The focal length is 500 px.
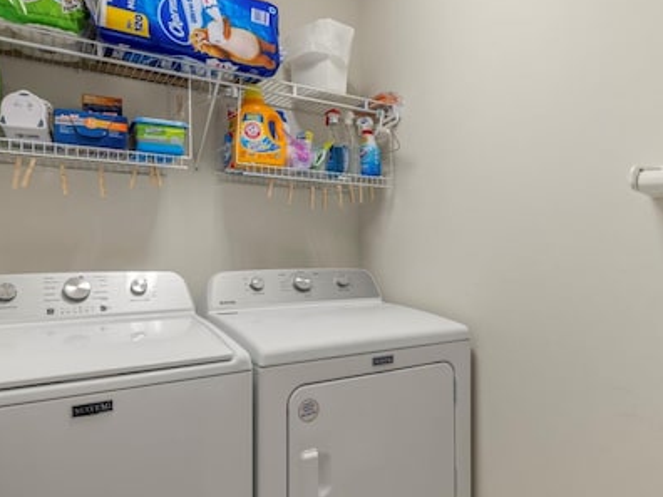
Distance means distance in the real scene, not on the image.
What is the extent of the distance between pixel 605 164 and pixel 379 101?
1.01 metres

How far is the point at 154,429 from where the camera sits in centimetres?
122

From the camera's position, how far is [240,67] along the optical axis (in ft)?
5.62

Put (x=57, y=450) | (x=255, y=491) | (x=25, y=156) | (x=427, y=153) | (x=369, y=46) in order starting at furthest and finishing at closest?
(x=369, y=46) → (x=427, y=153) → (x=25, y=156) → (x=255, y=491) → (x=57, y=450)

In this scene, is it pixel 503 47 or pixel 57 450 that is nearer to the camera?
pixel 57 450

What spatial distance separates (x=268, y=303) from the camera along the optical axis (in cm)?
193

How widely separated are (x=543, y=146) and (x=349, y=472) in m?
1.13

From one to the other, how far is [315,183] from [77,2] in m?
1.00

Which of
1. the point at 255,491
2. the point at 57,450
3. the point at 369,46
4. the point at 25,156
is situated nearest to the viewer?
the point at 57,450

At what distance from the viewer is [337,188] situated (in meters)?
2.28

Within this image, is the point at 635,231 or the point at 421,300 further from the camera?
the point at 421,300

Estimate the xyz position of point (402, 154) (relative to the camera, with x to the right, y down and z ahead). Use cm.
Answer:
(31, -39, 208)

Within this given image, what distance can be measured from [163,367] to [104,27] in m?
0.97

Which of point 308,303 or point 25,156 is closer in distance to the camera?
point 25,156

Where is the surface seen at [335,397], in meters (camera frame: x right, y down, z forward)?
(0.02, 0.42, 1.42)

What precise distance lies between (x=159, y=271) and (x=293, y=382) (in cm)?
73

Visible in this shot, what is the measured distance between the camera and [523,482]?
1.55m

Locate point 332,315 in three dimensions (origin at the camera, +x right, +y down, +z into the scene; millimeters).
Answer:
(12, 245, 1834)

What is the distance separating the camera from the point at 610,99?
1.30 meters

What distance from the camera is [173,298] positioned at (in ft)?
5.82

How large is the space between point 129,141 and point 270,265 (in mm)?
741

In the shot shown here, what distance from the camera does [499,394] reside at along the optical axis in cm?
164

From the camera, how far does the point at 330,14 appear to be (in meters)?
2.35
